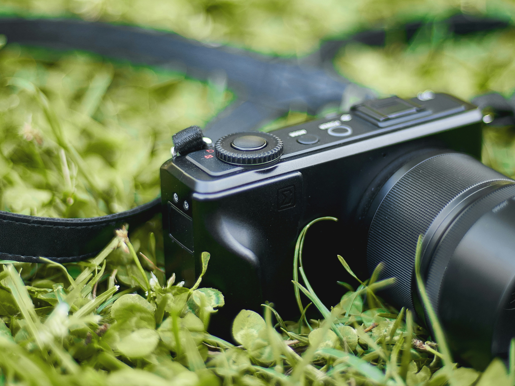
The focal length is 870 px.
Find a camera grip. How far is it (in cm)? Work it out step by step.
Location: (250, 244)
Edges: (223, 334), (271, 179)
Size in the image = √((271 - 223)² + (334 - 179)²) = 162 px
Real size ≈ 4.7 cm
Depth = focal length × real size / size in the image = 870 × 4.7 / 162 = 25.2 cm
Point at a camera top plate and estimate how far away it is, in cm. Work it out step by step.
Location: (332, 140)
Edges: (163, 169), (475, 106)
Size in the image = √((475 - 163)² + (169 - 106)²) = 318 px
Real size ≈ 10.1 cm
Depth = focal length × real size / size in the image = 870 × 10.1 / 318 = 27.6 cm
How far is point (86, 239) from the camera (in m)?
0.272
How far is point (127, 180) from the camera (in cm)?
31.7
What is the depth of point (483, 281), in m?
0.226
